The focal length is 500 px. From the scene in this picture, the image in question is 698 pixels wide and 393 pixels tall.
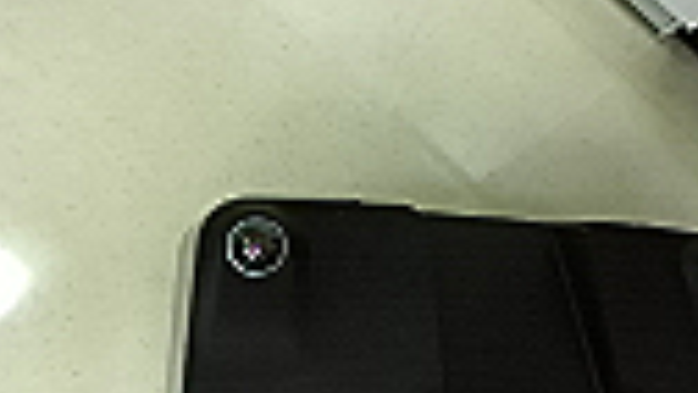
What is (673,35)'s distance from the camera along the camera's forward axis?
110.8 cm

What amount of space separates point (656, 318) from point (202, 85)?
2.341 feet

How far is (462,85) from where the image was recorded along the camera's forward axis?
0.95 m

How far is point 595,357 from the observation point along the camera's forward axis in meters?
0.49

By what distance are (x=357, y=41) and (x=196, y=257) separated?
0.63m

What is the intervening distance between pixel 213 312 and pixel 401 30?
728 mm

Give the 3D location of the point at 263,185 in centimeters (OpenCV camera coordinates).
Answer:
(-13.3, -1.7, 79.4)

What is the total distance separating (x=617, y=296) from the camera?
1.669 feet

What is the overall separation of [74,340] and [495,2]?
3.137ft

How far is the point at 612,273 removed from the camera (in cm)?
52.0

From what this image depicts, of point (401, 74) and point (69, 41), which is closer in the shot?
point (69, 41)

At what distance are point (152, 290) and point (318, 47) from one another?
19.50 inches

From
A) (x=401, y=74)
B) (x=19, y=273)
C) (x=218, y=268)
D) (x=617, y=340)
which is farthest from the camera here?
(x=401, y=74)

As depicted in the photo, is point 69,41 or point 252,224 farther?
point 69,41

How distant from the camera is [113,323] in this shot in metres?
0.68

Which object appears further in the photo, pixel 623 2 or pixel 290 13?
pixel 623 2

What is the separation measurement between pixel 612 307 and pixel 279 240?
0.35 m

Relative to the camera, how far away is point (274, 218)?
1.440 ft

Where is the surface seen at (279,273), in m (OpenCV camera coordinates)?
(-0.057, 0.065, 0.419)

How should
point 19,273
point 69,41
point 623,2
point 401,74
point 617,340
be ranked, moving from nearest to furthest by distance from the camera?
point 617,340
point 19,273
point 69,41
point 401,74
point 623,2

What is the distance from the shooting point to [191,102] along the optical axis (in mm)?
815

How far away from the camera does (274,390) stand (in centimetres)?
37.9

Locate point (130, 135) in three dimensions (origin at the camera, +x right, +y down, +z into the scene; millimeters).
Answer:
(-326, -90, 775)
